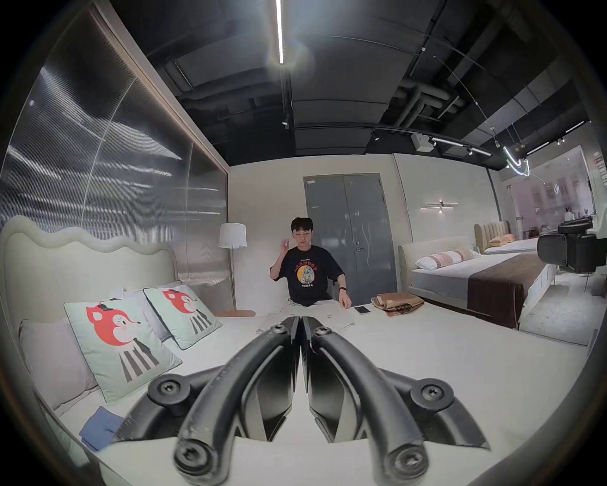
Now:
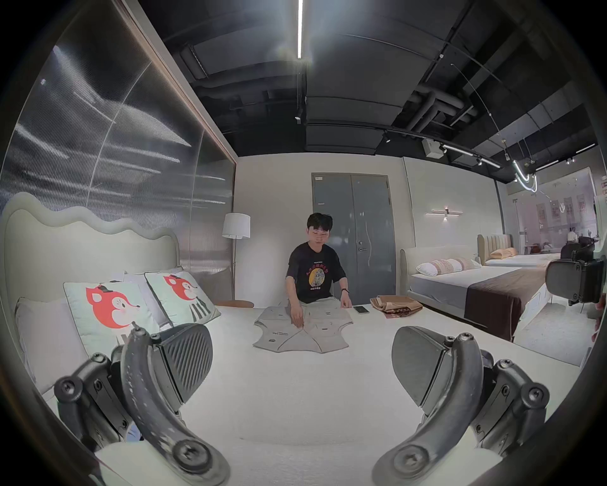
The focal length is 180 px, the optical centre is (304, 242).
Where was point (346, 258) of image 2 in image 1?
[345, 259]
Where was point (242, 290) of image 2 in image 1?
[243, 300]
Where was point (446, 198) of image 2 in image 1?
[440, 191]
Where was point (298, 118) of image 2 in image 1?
[285, 123]
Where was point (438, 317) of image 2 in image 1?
[439, 310]
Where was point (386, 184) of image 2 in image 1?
[378, 182]
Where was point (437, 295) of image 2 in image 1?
[439, 289]
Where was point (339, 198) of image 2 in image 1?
[332, 200]
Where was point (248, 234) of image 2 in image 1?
[244, 243]
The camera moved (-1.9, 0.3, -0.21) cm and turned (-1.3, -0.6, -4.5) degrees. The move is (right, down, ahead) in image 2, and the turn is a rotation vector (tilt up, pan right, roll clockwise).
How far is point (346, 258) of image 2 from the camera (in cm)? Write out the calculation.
In image 1: (345, 259)
Lens distortion: small
Corrected for the turn = (345, 259) rotated by (1.3, 0.6, 4.5) degrees = (346, 258)
Disparity in x = 346 - 346 = 0 px, too small to triangulate
Estimated depth ≈ 293.3 cm
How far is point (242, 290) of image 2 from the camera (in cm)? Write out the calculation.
In image 1: (243, 300)
Lens distortion: small
Corrected for the turn = (243, 300) rotated by (1.3, 0.6, 4.5) degrees = (241, 291)
Disparity in x = 241 - 242 = -1 px, too small to triangulate
Estimated depth ≈ 280.6 cm
